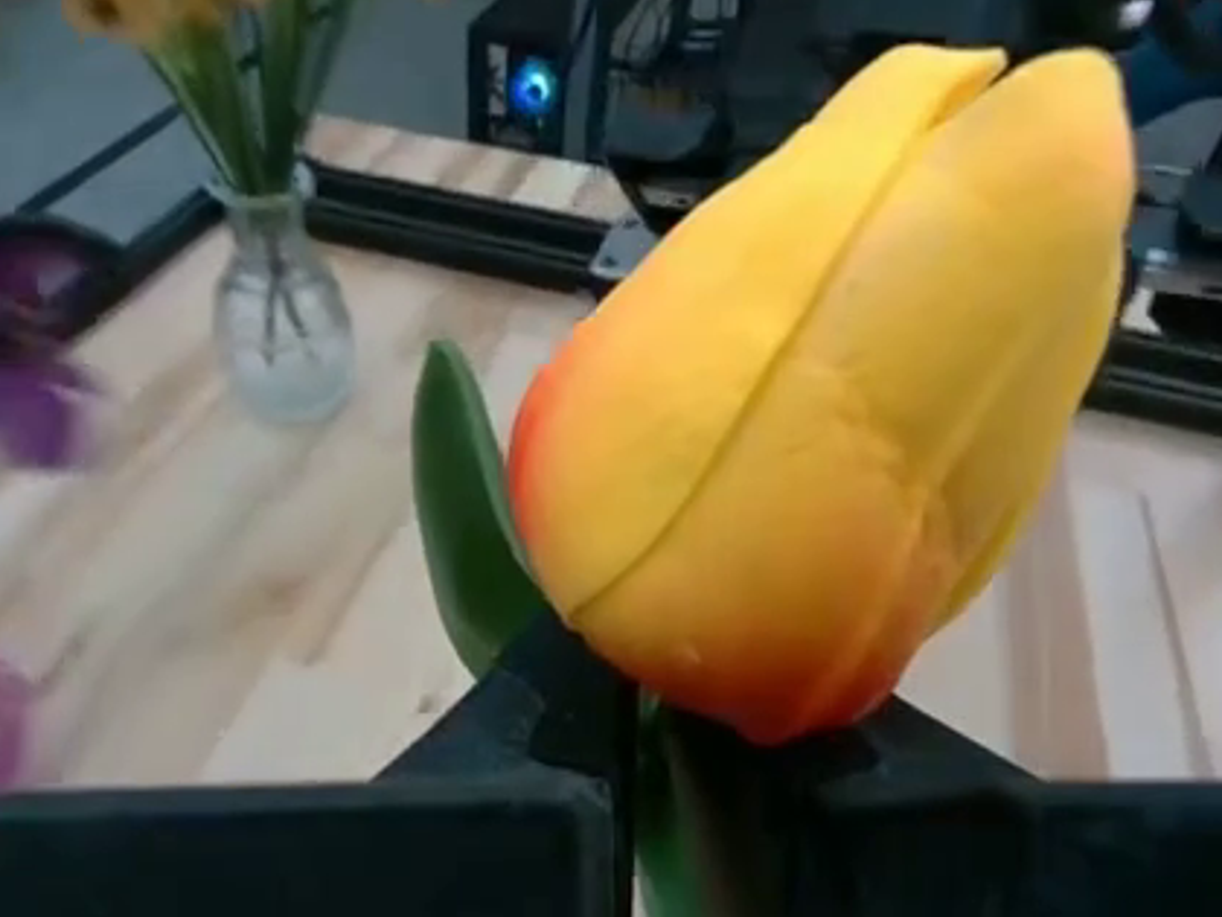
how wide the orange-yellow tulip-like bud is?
1.4 in
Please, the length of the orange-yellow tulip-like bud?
2.3 in
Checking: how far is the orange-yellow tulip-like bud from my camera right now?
2.7 in
